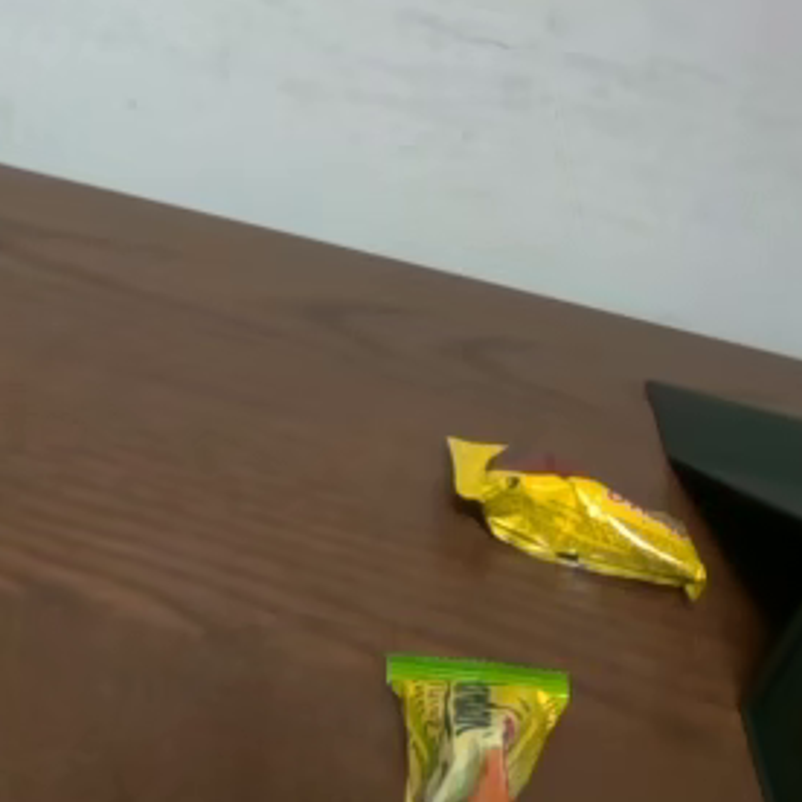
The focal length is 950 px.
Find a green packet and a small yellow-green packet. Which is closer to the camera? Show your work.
Green packet: at (480, 707), depth ≈ 27.3 cm
Small yellow-green packet: at (559, 515), depth ≈ 39.2 cm
Compare the depths: 27.3 < 39.2
Closer to the camera: green packet
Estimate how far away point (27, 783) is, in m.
0.262
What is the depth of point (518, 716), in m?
0.282
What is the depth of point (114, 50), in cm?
59.2
